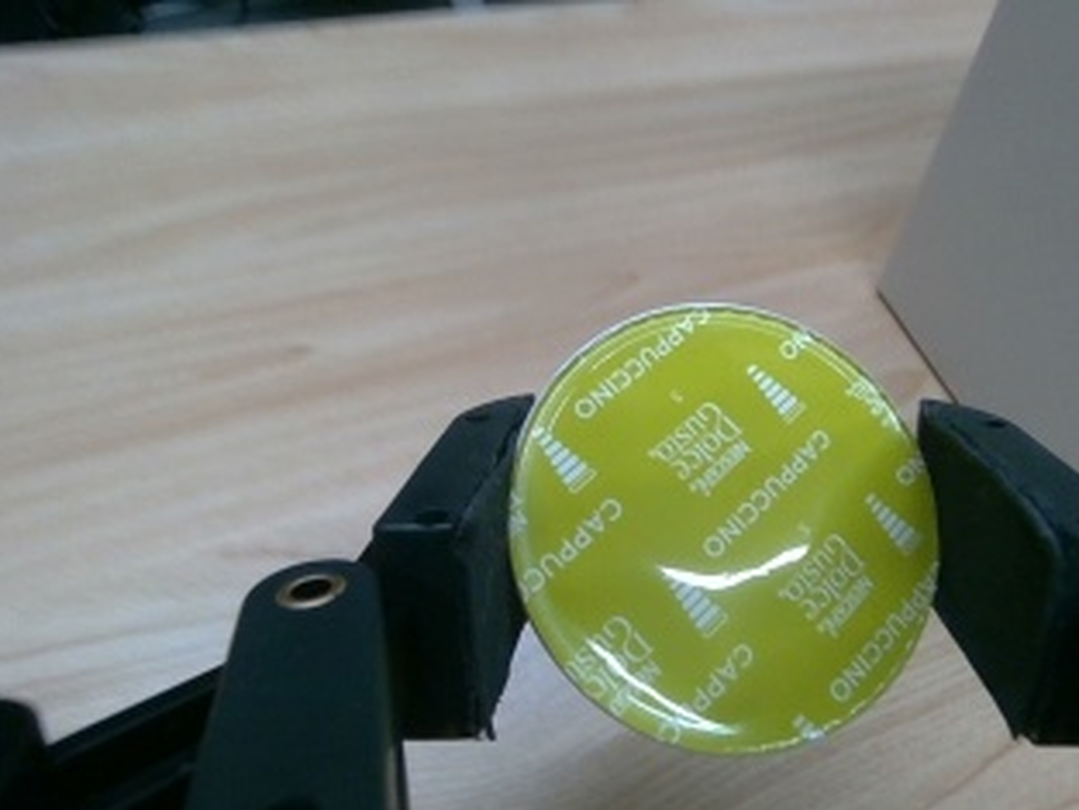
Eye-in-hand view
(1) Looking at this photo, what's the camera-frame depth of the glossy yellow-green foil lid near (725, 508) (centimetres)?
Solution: 7.5
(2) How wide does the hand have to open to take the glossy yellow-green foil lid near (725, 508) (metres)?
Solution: 0.045
